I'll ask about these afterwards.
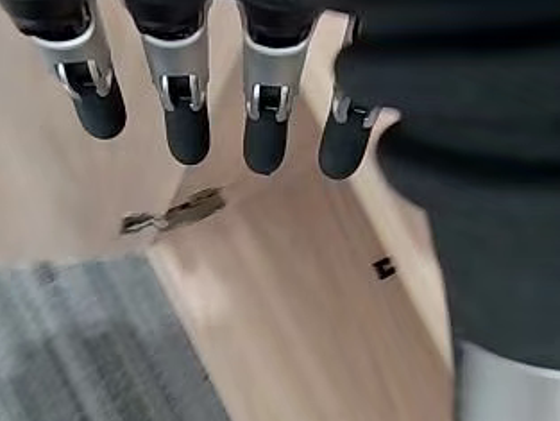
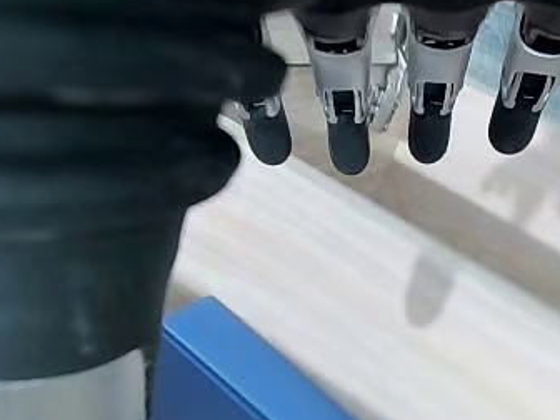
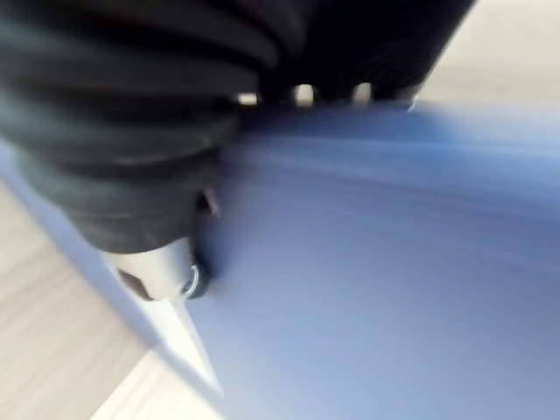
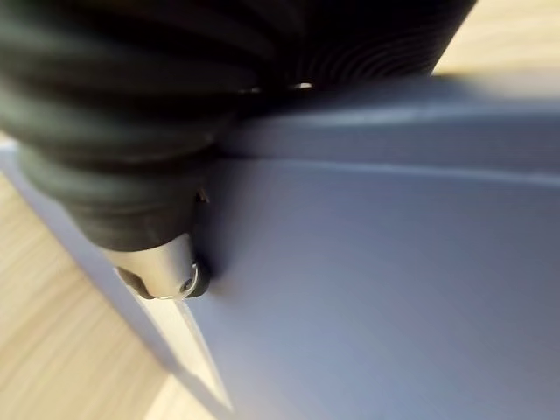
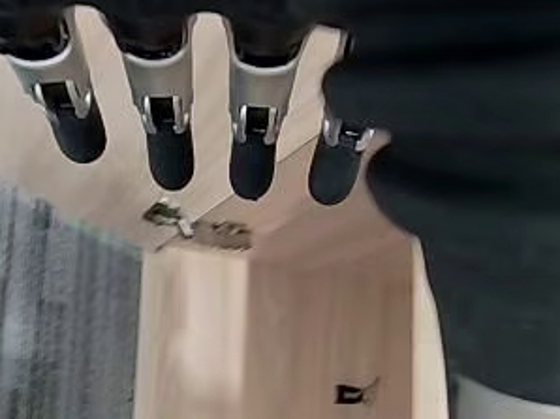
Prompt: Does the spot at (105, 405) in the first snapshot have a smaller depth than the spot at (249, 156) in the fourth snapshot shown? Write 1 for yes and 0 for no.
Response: 0

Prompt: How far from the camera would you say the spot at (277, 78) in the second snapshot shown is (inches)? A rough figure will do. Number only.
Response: 3

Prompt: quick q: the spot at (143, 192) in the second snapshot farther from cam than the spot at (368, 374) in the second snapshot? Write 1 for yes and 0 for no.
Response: 0

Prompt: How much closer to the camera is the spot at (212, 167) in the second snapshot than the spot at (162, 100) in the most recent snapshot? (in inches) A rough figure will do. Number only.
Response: 4

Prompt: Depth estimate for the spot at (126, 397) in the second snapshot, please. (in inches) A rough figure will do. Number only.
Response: 3

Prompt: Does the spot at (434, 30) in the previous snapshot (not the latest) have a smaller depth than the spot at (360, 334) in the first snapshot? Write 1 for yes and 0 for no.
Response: 1

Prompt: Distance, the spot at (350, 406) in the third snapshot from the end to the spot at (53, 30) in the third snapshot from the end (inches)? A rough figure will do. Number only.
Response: 6

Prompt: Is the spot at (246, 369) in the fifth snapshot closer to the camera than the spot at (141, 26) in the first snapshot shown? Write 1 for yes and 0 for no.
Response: 0

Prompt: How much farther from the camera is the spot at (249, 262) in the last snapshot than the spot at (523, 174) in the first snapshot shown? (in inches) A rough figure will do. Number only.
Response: 22

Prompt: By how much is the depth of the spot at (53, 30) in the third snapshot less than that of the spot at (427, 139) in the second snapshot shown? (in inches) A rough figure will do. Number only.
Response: 5

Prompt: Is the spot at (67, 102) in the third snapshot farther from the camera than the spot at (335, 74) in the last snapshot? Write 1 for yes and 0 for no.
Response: 0

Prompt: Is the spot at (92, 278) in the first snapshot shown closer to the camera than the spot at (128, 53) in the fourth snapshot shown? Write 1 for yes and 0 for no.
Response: 0

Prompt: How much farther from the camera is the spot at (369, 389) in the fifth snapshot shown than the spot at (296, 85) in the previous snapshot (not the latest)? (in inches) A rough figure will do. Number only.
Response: 23

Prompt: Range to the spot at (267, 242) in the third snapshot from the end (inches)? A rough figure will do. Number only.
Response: 3

